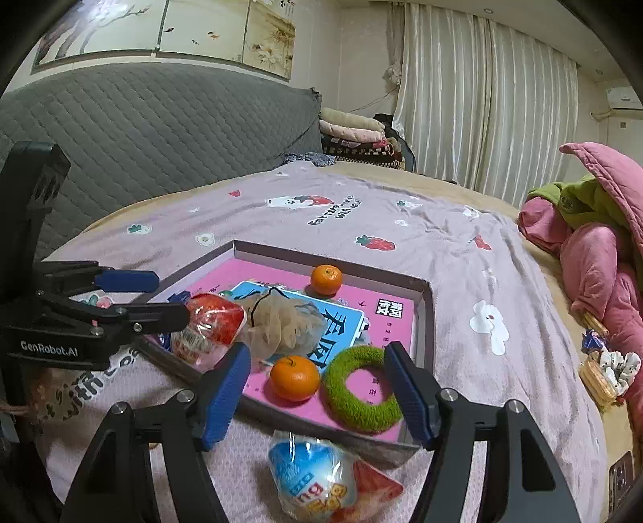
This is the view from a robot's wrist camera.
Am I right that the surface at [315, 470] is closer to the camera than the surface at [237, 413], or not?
Yes

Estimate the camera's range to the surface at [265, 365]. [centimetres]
Roughly 20.2 centimeters from the viewpoint.

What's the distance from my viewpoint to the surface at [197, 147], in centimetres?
About 78.2 centimeters from the camera.

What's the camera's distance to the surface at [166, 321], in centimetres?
Around 12.7 centimeters.

